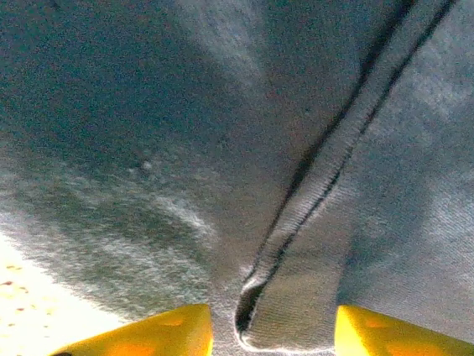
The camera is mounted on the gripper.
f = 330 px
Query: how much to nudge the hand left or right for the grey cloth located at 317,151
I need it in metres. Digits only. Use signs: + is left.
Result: -0.011
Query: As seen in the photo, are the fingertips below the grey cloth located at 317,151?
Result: yes
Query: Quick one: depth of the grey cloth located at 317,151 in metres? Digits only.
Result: 0.086
